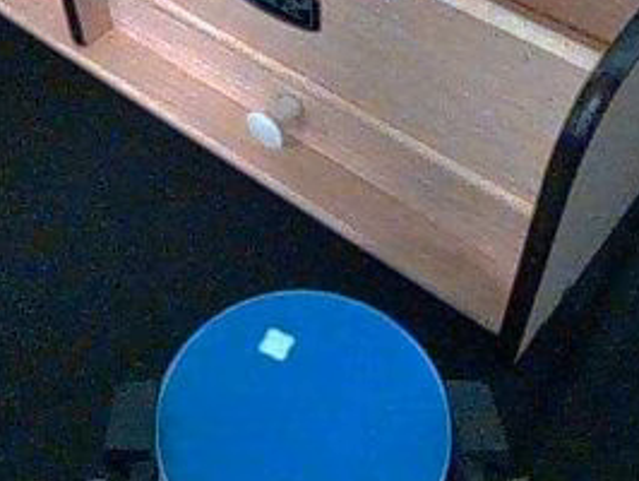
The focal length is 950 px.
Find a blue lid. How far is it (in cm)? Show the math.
Location: (303, 417)
Edges: (157, 432), (450, 432)
Size in the image = 450 - 157 = 293 px
Physical size ≈ 4.6 cm
Depth = focal length * physical size / size in the image = 950 * 4.6 / 293 = 14.9 cm
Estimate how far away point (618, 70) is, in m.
0.169
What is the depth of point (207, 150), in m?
0.286
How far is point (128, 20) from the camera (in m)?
0.299
